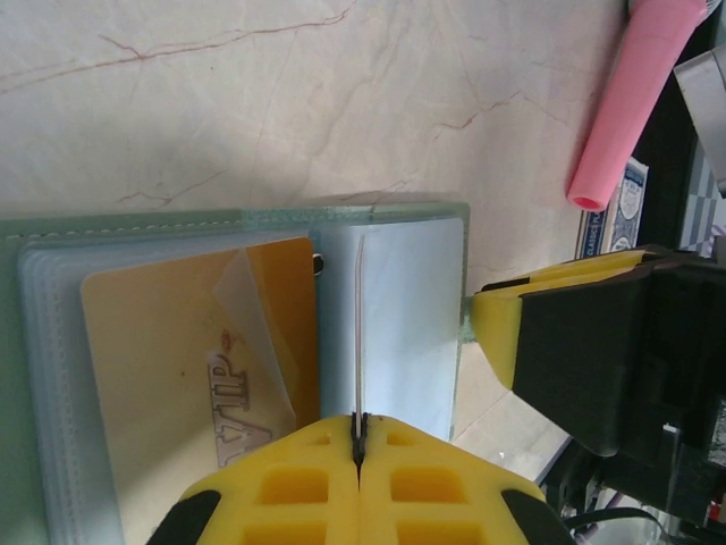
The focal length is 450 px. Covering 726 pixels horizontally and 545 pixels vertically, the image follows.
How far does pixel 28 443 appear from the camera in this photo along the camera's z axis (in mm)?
85

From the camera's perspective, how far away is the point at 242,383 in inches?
4.13

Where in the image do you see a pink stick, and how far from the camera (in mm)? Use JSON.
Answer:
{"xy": [635, 102], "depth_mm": 251}

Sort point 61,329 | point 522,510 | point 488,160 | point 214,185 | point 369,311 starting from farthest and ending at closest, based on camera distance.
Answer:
point 488,160 > point 369,311 > point 214,185 > point 61,329 > point 522,510

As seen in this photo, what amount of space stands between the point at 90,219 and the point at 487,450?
223mm

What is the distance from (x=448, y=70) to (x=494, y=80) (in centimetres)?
3.4

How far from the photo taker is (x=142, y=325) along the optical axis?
0.089 m

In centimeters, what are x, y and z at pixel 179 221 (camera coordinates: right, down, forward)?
(-4.0, -1.2, 10.1)

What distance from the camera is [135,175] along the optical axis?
3.67 inches

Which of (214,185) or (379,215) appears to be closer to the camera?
(214,185)

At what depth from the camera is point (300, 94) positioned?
11.9 centimetres

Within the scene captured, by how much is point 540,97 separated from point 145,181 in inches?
7.76

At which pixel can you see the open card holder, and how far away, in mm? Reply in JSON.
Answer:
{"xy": [408, 341], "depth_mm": 151}

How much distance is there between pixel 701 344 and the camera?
123 millimetres

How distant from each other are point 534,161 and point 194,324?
0.193 m

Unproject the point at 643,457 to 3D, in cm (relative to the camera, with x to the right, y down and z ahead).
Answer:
(8.9, 5.7, 13.6)

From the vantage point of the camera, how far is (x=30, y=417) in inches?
3.33

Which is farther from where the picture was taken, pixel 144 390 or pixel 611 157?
pixel 611 157

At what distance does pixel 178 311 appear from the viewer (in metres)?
0.093

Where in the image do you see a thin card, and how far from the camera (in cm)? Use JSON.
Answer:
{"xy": [359, 329], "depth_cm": 12.7}
